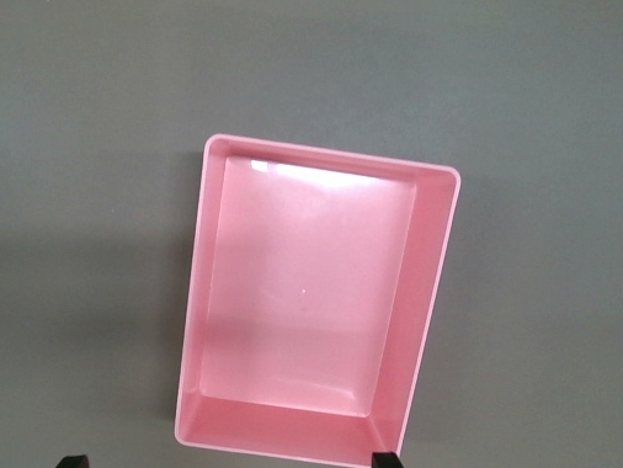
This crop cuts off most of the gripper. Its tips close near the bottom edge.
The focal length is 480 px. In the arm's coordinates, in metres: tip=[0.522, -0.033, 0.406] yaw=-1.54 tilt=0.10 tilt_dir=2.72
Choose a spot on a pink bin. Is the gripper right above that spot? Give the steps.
Pink bin: at (321, 243)
Where the gripper would land: (265, 267)
Error right in the image ≈ 0.066 m
Error up in the image ≈ 0.028 m
Image right, in the arm's axes = (cos(yaw), sin(yaw)) = (cos(-1.54), sin(-1.54)) = (0.031, -1.000)
Image up, in the arm's axes = (-sin(yaw), cos(yaw)) = (1.000, 0.031)
Move = error right × image right + error up × image up = 0.066 × (0.031, -1.000) + 0.028 × (1.000, 0.031) = (0.030, -0.065) m
Target = tip + move = (0.522, -0.033) + (0.030, -0.065) = (0.552, -0.098) m
Distance to move = √(0.030² + (-0.065)²) = 0.072 m
Lined up (within 0.02 m)? 0.072 ≥ 0.02, so no
